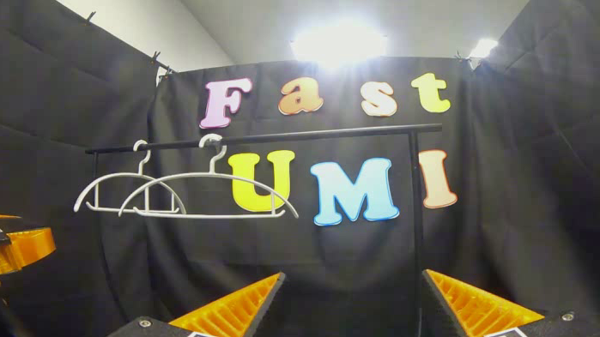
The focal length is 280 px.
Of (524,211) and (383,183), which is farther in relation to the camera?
(383,183)

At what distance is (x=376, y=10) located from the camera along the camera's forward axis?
223.8cm

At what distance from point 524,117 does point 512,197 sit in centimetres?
34.8

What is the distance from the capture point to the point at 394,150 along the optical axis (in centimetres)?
111.2

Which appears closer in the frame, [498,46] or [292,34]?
[498,46]

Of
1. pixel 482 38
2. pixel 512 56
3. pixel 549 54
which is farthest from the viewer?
pixel 482 38

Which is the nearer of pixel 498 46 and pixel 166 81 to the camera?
pixel 498 46

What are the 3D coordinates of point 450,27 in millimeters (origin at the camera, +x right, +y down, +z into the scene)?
(1536, -1723, 2248)

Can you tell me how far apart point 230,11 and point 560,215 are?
3.106 metres

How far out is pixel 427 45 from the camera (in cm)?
267.5

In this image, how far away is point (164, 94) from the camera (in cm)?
142.4

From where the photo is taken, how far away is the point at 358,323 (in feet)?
2.942

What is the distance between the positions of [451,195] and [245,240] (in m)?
0.848

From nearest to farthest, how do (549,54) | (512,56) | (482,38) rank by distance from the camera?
(549,54), (512,56), (482,38)

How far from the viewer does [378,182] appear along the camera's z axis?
1.067 metres

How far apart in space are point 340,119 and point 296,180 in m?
0.379

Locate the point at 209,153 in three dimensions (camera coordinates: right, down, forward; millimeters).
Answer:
(-430, -71, 1256)

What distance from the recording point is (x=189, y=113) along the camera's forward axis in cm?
135.2

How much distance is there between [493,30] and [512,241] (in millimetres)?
2796

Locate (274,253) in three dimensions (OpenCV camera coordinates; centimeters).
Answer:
(-10.9, 36.7, 101.1)

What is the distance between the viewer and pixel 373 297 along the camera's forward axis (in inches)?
36.10

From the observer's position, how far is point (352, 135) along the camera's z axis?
0.489 m

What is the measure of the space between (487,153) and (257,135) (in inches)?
38.38
